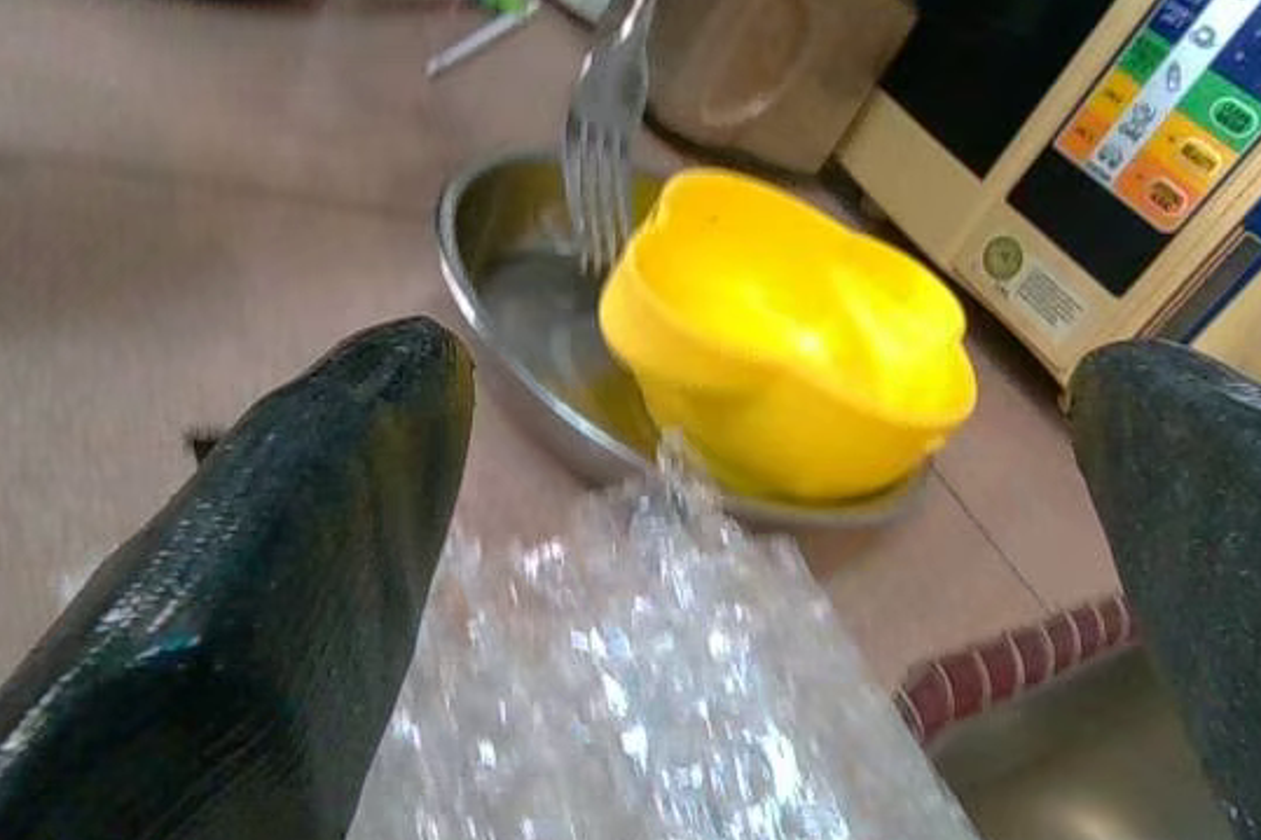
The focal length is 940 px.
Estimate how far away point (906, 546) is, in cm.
30.0
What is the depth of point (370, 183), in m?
0.31
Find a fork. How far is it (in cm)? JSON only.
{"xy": [604, 218], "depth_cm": 27.1}
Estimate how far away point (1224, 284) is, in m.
0.37
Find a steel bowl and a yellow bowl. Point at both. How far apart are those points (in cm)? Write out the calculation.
Steel bowl: at (525, 298), depth: about 29.1 cm
Yellow bowl: at (784, 328), depth: about 30.1 cm
Gap across the image: about 8.2 cm
Depth gap = 30.1 - 29.1 = 1.0 cm
Distance = sqrt(gap across the image^2 + depth gap^2) = sqrt(8.2^2 + 1.0^2) = 8.3 cm
